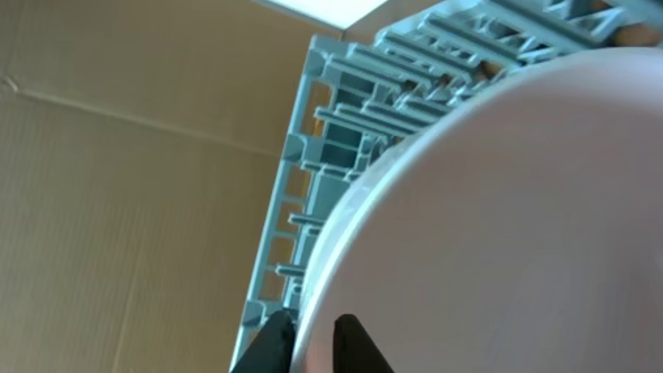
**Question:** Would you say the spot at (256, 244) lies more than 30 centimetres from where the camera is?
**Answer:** yes

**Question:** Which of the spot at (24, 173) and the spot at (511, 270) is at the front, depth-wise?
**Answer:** the spot at (511, 270)

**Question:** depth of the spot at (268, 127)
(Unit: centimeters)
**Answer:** 64.2 centimetres

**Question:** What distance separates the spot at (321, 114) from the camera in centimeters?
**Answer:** 41.9 centimetres

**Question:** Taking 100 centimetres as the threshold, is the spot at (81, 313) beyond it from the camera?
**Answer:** no

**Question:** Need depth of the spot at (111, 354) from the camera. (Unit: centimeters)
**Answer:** 57.9 centimetres

